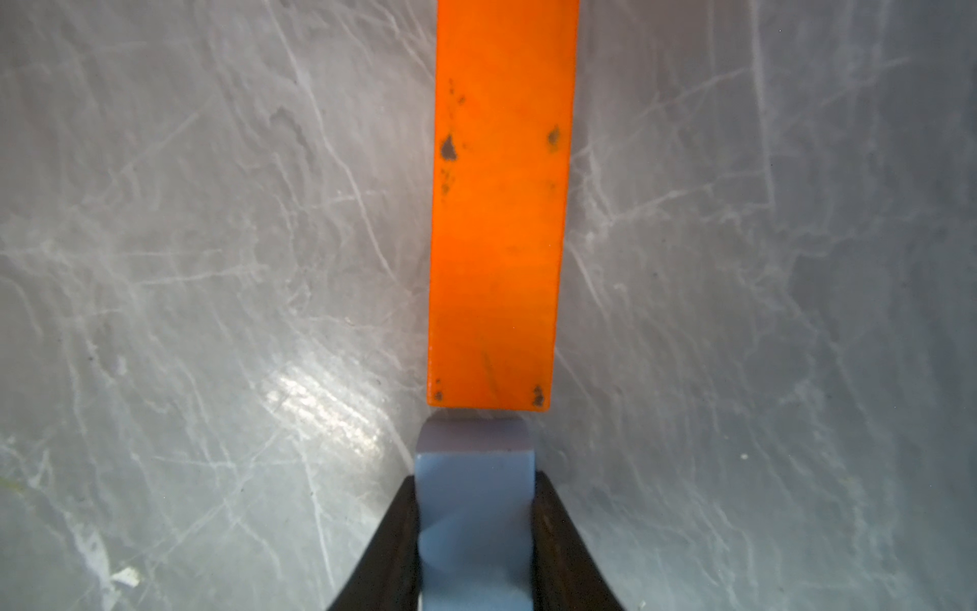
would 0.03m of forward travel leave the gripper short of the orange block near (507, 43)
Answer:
no
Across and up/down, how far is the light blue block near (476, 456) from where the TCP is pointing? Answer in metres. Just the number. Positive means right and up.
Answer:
[-0.001, +0.023]
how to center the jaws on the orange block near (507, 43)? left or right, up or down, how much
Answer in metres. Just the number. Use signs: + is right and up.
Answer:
[+0.005, +0.100]
